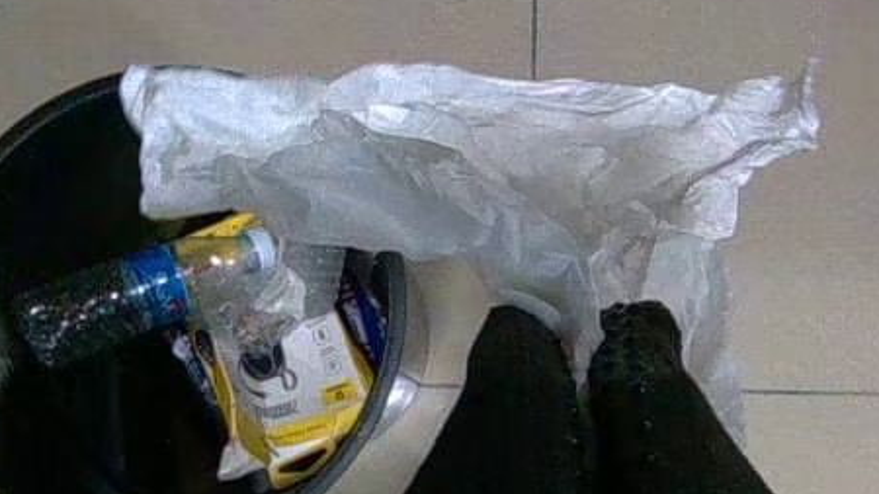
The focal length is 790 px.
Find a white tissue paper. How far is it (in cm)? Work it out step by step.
Pixel: (588, 196)
Endpoints: (123, 78), (723, 238)
Size in the image = √((723 − 123)² + (238 − 78)²) = 621 px
Real size ≈ 10.0 cm
Distance = focal length × real size / size in the image = 790 × 10.0 / 621 = 12.7 cm
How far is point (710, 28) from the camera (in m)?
0.667
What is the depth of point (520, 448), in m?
0.063
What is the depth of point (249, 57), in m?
0.674
